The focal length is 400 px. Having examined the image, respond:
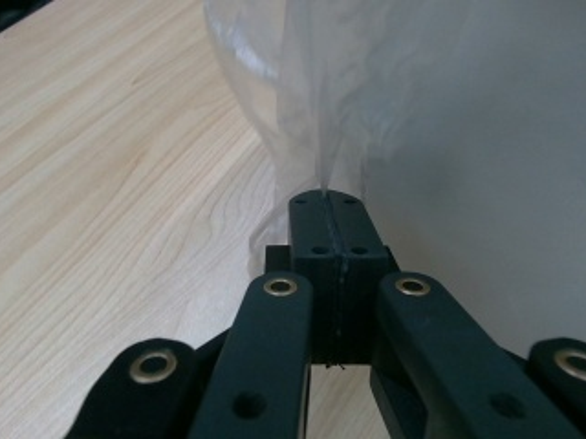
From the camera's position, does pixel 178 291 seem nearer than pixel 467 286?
No

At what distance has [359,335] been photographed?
0.09 m

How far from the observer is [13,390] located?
17.4 cm

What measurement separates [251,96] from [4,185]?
0.542 feet

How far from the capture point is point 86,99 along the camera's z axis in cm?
28.5

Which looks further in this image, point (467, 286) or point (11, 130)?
point (11, 130)

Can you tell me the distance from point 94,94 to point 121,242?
0.14m

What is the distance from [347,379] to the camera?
158 mm

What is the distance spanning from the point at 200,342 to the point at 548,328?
0.14 m

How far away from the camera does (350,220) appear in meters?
0.11

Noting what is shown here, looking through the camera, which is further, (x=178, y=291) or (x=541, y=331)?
(x=178, y=291)

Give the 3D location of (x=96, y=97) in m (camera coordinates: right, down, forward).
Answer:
(-0.142, -0.088, 0.285)

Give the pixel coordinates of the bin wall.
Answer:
[544, 165]

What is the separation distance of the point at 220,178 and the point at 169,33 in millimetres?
169

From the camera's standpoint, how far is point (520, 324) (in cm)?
16.3

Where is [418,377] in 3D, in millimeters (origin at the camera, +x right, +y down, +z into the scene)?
(19, 25, 61)

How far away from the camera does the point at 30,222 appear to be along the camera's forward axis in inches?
8.94

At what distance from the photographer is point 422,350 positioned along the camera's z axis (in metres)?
0.06
